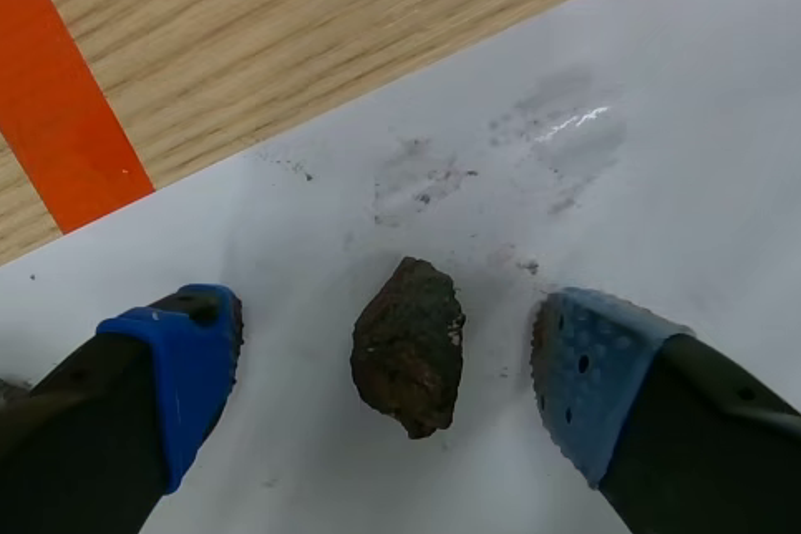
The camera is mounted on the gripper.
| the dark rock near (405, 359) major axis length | 2.8 cm |
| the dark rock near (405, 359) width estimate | 1.8 cm |
